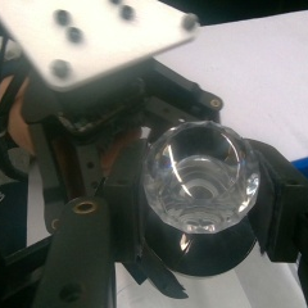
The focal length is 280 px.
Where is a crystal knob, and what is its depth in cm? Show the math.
Position in the image: (199, 173)
Endpoints: (142, 177), (260, 177)
Apparent span = 260 − 142 = 118 px
True span ≈ 3.5 cm
Depth = focal length × true span ÷ apparent span = 280 × 3.5 ÷ 118 = 8.3 cm
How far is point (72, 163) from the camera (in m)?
0.140
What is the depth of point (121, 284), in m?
0.198
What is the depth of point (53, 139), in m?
0.137
